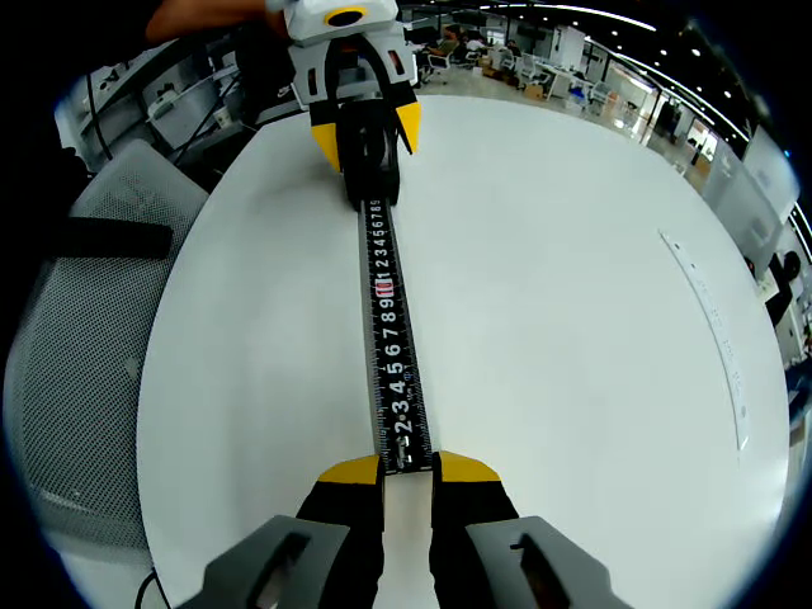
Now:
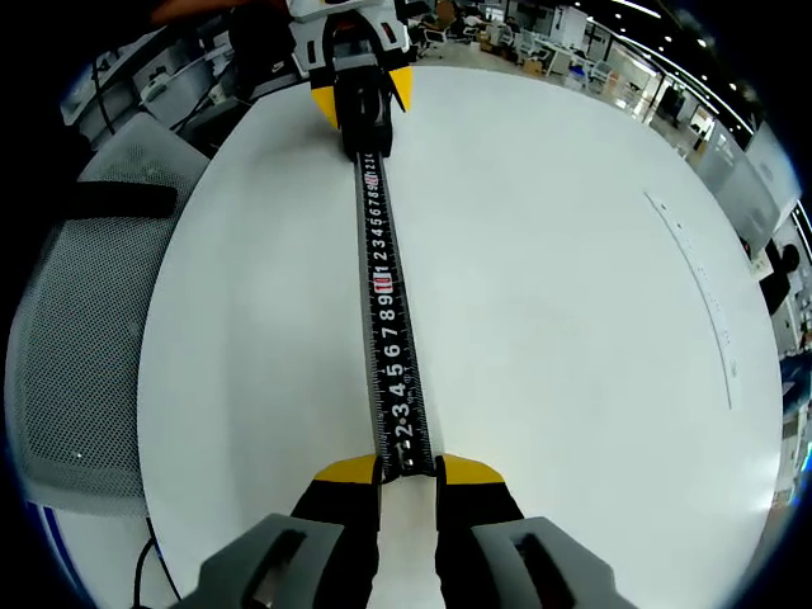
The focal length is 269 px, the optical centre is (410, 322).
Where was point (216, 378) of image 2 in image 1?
[218, 440]
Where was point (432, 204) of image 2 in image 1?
[442, 257]
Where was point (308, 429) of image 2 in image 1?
hidden
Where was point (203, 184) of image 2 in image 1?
[201, 221]
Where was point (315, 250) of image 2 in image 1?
[317, 309]
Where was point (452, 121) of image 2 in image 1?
[460, 156]
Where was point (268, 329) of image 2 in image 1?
[270, 395]
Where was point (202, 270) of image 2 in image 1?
[200, 321]
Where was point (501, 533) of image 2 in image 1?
on the gripper
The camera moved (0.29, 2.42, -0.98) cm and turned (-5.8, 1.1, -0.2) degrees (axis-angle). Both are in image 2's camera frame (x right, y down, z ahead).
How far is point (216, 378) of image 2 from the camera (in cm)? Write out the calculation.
Same point in image 1: (218, 440)
Lens distortion: too large to triangulate
Depth: about 13.9 cm
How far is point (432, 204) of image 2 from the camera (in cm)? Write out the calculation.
Same point in image 1: (442, 257)
Lens distortion: too large to triangulate
Depth: about 18.6 cm
